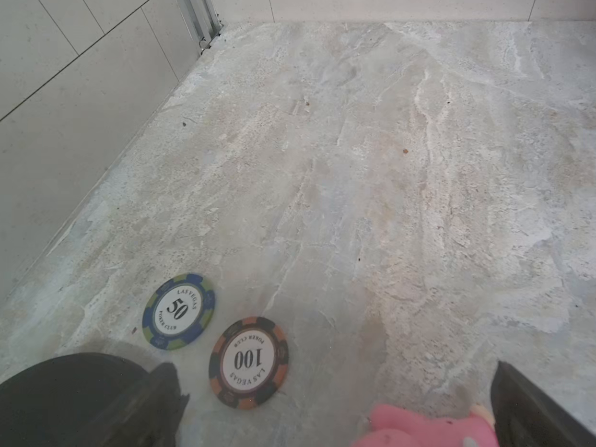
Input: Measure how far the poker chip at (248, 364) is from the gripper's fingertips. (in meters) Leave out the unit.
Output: 0.081
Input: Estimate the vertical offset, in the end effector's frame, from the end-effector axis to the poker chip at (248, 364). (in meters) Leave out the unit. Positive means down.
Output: 0.054
